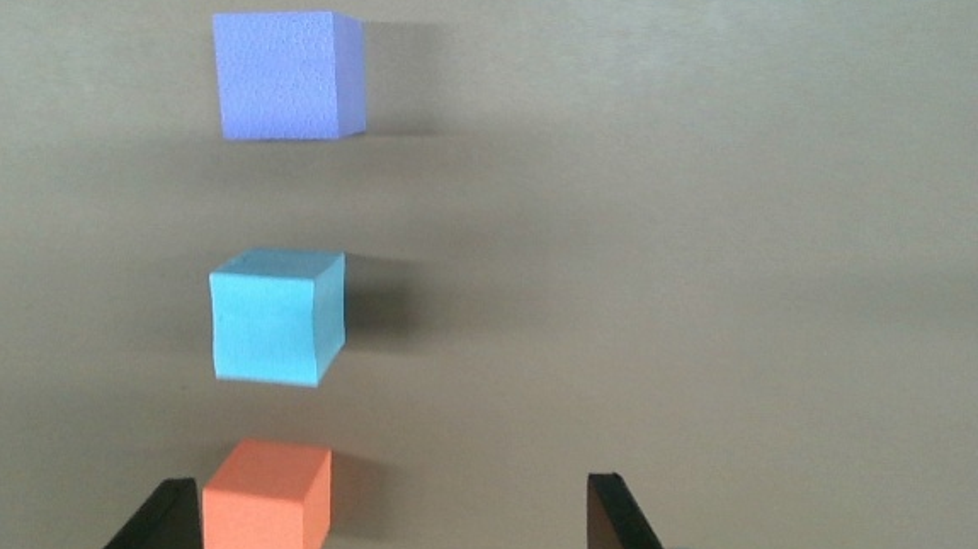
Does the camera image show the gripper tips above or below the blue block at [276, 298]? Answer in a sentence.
In the camera image, the gripper tips are below the blue block at [276, 298].
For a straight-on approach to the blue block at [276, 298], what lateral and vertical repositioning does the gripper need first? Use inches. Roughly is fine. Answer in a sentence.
The offset is 3 inches to the left and 1 inch up.
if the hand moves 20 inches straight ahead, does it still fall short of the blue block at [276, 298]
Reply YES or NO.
NO.
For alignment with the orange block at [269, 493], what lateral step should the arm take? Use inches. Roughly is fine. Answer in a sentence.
It's 3 inches to the left.
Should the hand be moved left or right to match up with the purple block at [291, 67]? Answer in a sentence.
Pretty sure it's left.
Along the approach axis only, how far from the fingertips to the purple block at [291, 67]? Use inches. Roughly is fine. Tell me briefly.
7 inches from the fingertips.
